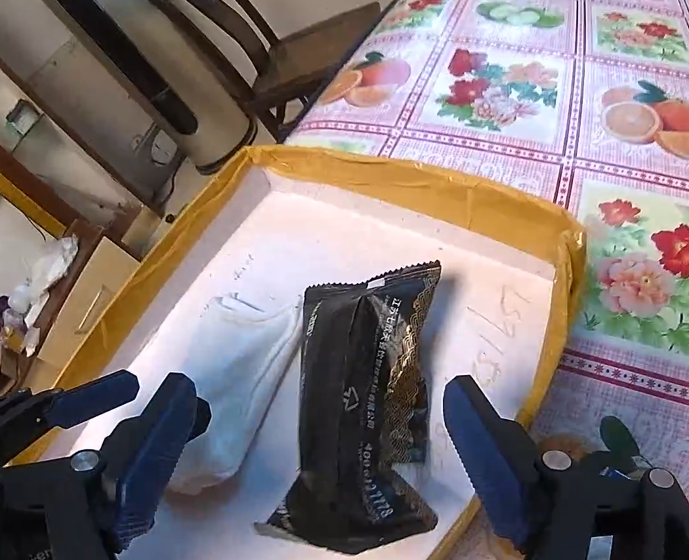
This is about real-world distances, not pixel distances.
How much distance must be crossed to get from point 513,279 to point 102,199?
6.647ft

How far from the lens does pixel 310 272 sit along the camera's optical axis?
235mm

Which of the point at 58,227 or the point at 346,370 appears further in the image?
the point at 58,227

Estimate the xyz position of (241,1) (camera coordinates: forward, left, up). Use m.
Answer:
(1.059, 0.320, 0.910)

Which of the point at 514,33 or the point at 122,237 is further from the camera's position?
the point at 122,237

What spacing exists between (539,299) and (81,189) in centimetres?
201.4

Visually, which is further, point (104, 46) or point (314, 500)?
point (104, 46)

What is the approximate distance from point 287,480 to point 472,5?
0.428m

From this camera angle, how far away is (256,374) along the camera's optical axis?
0.197m

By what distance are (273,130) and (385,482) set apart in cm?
115.5

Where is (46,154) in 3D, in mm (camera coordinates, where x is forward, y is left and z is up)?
(1393, 1333, 567)

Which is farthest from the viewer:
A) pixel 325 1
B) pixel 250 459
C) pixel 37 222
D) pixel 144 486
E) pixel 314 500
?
pixel 37 222

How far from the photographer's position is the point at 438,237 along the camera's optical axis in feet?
0.682

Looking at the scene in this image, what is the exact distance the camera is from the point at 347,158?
0.219 meters

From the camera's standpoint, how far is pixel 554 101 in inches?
9.46

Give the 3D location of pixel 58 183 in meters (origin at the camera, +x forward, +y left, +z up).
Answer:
(1.497, 1.322, 0.446)

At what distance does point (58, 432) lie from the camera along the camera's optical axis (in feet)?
0.715

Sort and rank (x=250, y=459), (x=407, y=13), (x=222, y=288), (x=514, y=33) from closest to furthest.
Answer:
(x=250, y=459) < (x=222, y=288) < (x=514, y=33) < (x=407, y=13)

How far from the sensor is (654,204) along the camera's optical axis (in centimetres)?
17.7

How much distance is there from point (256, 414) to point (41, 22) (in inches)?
78.14

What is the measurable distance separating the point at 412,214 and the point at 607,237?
110 mm

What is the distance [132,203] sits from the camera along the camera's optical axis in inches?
70.66

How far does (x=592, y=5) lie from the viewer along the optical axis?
27.4cm
